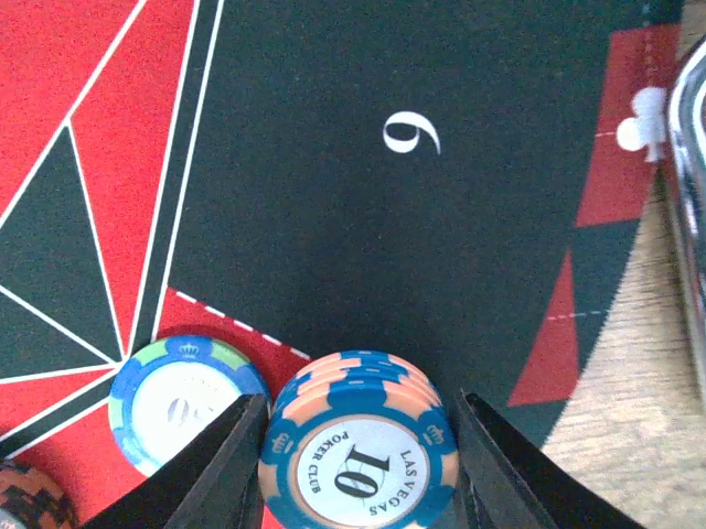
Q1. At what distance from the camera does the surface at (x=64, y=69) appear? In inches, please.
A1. 3.7 in

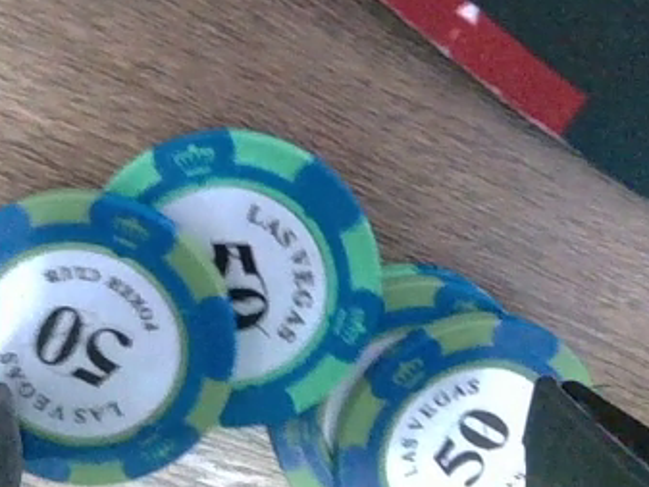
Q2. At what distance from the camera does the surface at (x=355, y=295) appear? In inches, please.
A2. 3.9 in

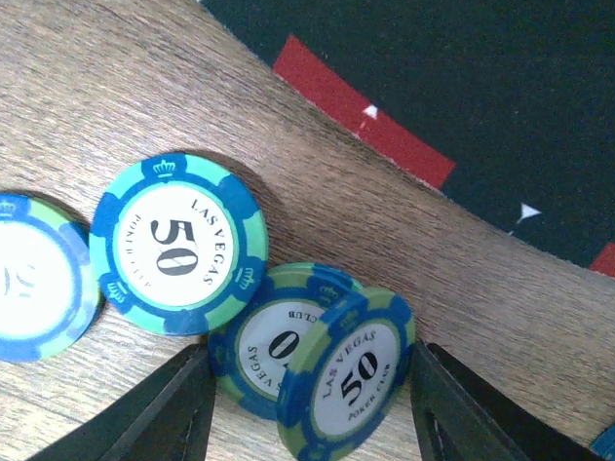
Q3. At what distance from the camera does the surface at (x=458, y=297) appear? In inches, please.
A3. 3.7 in

